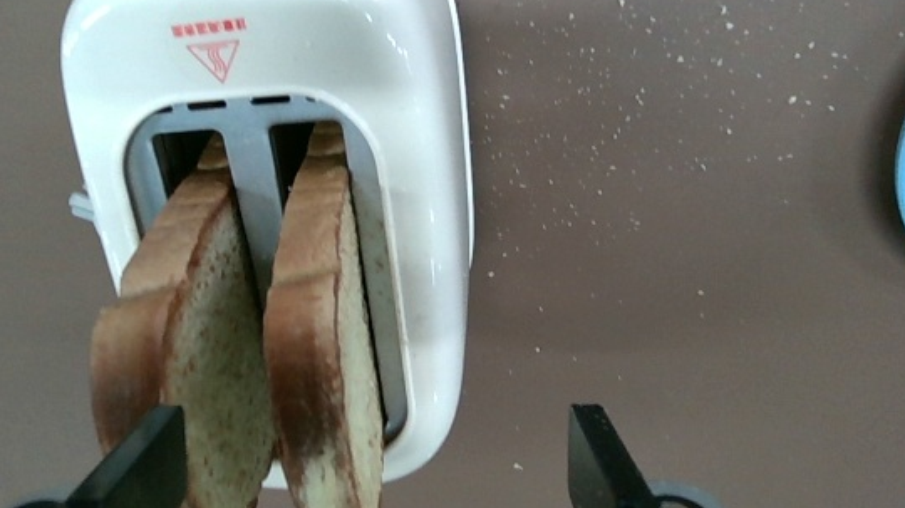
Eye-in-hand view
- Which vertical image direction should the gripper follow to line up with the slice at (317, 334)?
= up
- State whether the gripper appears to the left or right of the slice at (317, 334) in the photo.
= right
